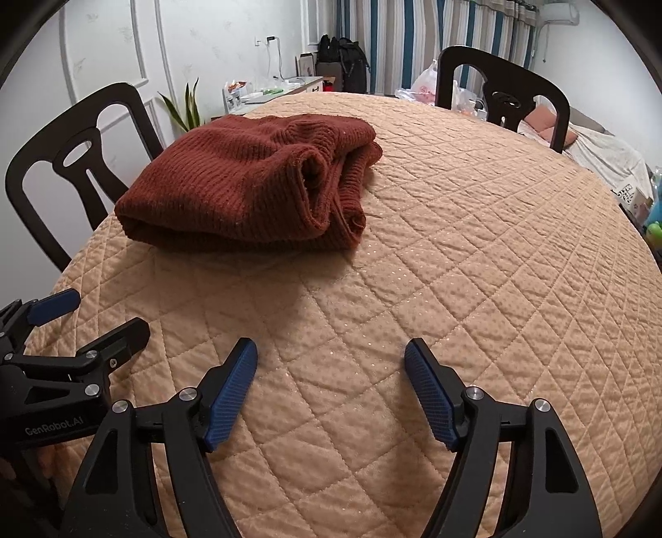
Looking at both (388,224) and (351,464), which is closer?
(351,464)

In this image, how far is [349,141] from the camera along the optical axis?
5.64 inches

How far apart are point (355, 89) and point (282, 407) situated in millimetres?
4009

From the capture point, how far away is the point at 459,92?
992 mm

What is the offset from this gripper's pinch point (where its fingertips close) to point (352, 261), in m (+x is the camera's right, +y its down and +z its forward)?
(0.012, -0.046, 0.016)

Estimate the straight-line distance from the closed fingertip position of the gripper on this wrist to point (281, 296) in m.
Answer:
0.038

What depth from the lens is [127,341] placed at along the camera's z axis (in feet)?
0.325

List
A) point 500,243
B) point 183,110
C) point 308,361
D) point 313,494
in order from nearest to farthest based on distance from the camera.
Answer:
1. point 313,494
2. point 308,361
3. point 500,243
4. point 183,110

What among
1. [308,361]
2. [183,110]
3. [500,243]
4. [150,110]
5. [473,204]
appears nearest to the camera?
[308,361]

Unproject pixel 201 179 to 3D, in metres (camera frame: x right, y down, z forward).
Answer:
(-0.073, -0.056, 0.125)

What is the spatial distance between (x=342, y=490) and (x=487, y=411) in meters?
0.064

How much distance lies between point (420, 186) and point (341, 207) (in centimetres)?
10.2

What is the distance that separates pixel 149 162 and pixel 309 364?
1.530m

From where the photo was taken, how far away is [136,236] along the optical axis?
0.141 m

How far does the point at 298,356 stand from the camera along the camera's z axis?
11.4 centimetres

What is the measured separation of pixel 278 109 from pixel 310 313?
1.305ft

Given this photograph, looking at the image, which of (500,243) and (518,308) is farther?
(500,243)

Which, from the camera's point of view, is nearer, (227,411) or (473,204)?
(227,411)

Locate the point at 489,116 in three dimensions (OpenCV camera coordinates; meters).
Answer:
(0.401, -0.403, 0.447)

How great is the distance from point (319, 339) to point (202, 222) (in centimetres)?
8.4

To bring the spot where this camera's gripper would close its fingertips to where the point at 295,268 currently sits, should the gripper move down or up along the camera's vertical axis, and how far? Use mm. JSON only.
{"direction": "up", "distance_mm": 42}

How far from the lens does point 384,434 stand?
0.091m

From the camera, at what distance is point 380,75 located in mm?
2878

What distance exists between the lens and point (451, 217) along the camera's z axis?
0.563 feet

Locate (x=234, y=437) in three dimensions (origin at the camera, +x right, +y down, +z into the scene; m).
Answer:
(-0.041, 0.069, 0.090)

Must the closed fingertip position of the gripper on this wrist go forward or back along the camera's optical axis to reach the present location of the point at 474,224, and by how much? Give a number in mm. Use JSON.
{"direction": "forward", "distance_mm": 38}

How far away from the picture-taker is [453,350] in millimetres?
111
